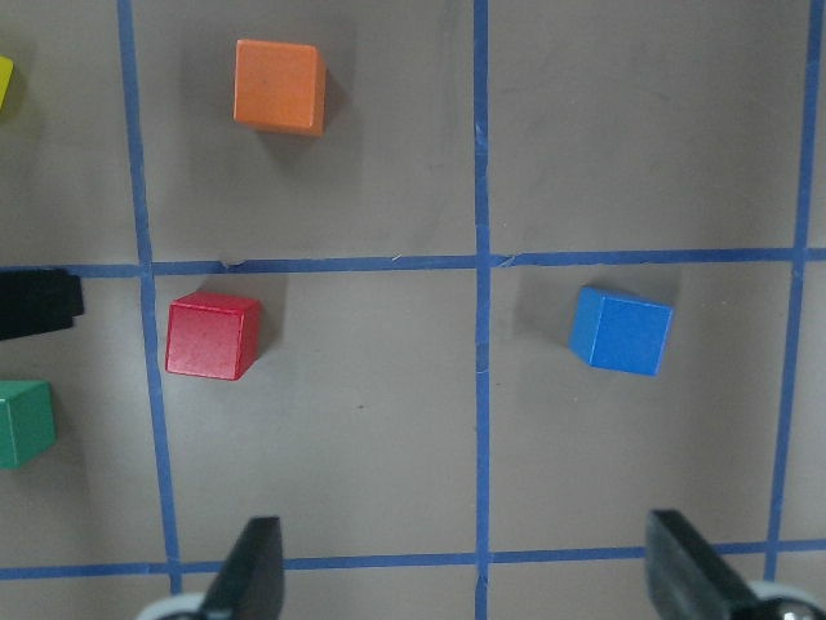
If the picture loses rows of pixels from its top, does the yellow block located at [7, 65] outlast the green block located at [27, 420]?
Answer:
no
In the camera image, which way does the gripper travel when it goes straight from the yellow block located at [7, 65] over to the blue block located at [621, 330]: left or right?
Answer:
right
From the camera's view, to sweep the yellow block located at [7, 65] away from the gripper, do you sweep to the left?
Answer:
yes
Is a left pan the correct fix for the green block located at [27, 420] being off-centre?
Answer:
yes
Working left-to-right across the frame, which of the red block located at [213, 328] and the green block located at [27, 420] gets handled last, the red block located at [213, 328] or the green block located at [27, 420]?
Answer:
the red block
If you push the red block located at [213, 328] sideways from its right side, as seen from the camera, does it move toward the gripper or away from the gripper?
Answer:
away from the gripper
